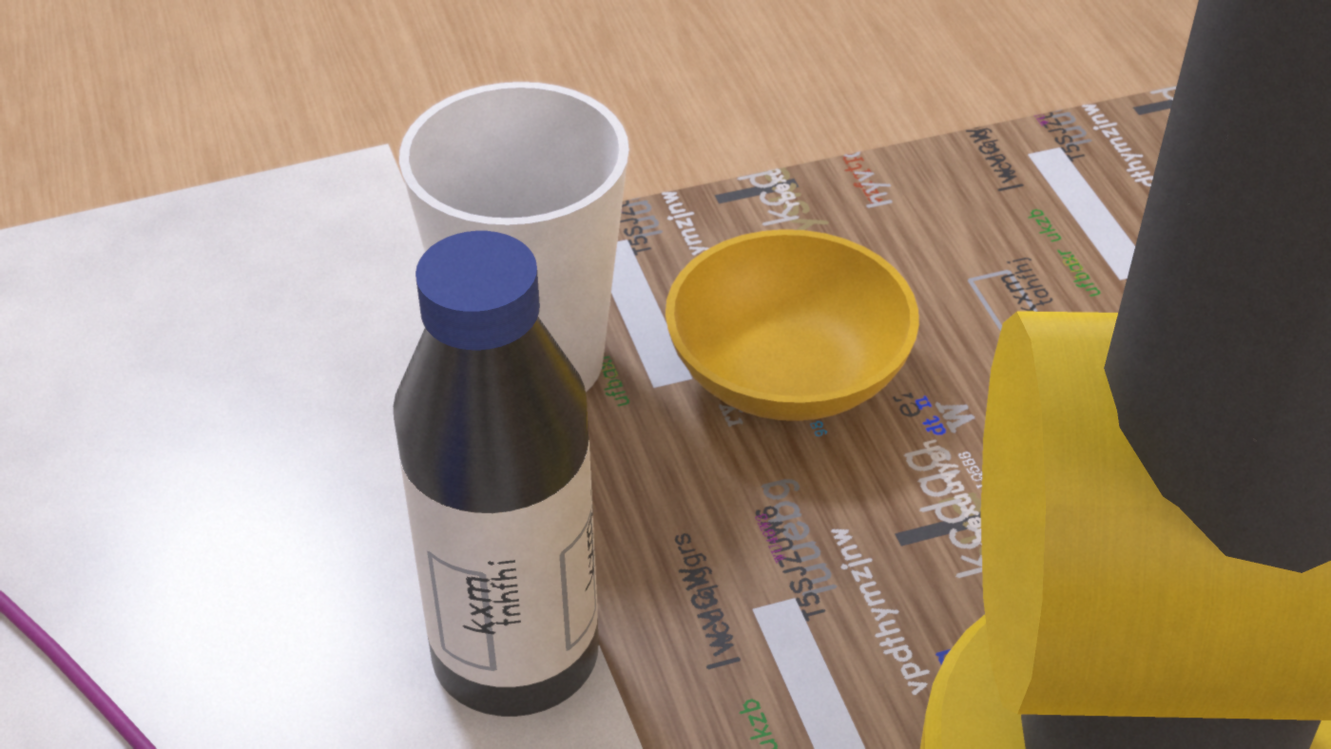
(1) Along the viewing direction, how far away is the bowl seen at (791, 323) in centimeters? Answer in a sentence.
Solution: Measured from the camera, the bowl seen at (791, 323) is 66.9 centimeters away.
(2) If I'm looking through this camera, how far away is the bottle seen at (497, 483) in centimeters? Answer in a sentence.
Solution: The bottle seen at (497, 483) has a depth from the camera of 48.1 centimeters.
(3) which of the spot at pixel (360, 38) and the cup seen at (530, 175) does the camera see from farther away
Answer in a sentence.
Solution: Of the two, the spot at pixel (360, 38) and the cup seen at (530, 175), the farther is the spot at pixel (360, 38).
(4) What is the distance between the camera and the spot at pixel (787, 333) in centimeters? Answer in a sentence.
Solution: The depth of the spot at pixel (787, 333) is 66.6 centimeters.
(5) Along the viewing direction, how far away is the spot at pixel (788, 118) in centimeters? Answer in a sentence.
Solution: The distance from the camera to the spot at pixel (788, 118) comes out to 181.8 centimeters.
